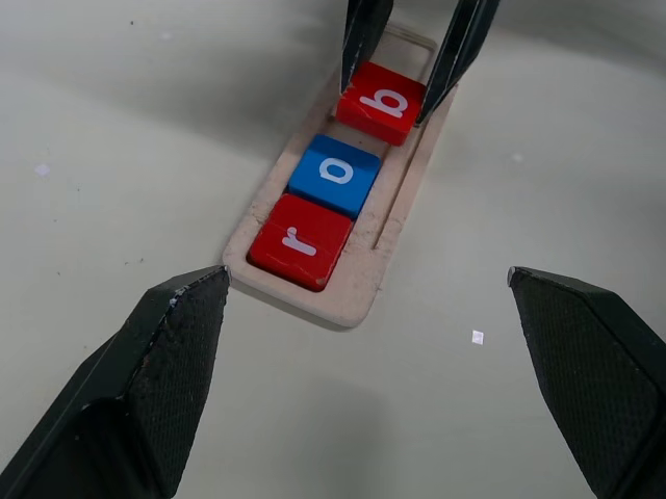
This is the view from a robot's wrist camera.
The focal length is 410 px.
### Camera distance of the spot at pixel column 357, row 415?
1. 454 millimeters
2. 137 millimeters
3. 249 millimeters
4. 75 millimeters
2.

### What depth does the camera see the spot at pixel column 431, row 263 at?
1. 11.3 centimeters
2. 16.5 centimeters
2.

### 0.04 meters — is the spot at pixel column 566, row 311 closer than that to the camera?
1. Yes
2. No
2.

